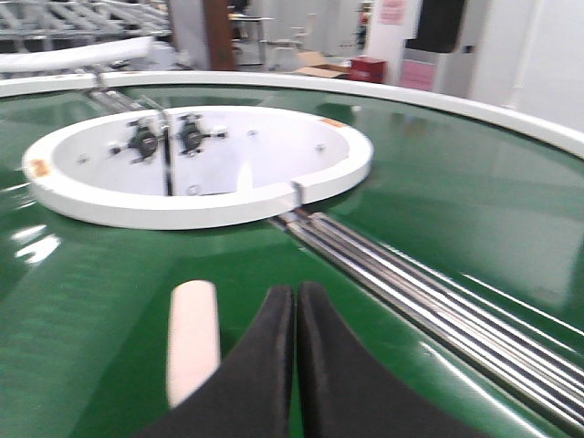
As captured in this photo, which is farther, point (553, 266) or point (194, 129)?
point (194, 129)

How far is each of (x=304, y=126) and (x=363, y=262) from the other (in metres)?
0.576

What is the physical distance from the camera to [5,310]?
0.470 metres

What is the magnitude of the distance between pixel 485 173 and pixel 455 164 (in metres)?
0.064

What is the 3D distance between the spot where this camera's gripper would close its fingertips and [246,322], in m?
0.366

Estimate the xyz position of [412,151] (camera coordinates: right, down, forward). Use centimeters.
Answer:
(27.4, -12.3, 102.9)

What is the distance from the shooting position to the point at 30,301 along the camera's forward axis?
0.485 meters

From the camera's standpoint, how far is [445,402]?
1.267ft

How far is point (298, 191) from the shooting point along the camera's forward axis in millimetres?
698

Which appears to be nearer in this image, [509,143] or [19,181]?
[19,181]

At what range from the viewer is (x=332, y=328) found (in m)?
0.096

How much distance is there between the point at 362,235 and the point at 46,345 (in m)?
0.413

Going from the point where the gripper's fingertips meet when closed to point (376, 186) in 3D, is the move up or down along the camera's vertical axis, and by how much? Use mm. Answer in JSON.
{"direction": "up", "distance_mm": 64}

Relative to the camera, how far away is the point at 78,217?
64.4 cm

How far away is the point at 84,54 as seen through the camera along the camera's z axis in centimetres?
180.7

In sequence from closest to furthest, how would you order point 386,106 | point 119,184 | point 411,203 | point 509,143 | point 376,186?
1. point 411,203
2. point 376,186
3. point 119,184
4. point 509,143
5. point 386,106

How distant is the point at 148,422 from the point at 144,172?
79.4cm

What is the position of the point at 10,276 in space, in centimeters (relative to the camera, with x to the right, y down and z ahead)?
(-32.4, 8.3, 52.1)

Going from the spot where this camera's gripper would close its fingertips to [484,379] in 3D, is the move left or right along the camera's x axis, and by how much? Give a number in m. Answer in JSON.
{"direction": "right", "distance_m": 0.172}

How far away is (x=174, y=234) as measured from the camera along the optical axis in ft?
2.034

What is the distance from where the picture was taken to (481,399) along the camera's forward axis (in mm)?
389

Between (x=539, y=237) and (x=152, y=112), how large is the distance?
841 millimetres

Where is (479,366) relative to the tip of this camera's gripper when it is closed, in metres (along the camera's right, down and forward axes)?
(0.173, 0.120, 0.302)

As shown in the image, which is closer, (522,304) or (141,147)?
(522,304)

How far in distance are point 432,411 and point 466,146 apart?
1072mm

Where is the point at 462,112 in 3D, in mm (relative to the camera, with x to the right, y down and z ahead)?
(508, -277, 1358)

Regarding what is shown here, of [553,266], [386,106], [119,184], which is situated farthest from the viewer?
[386,106]
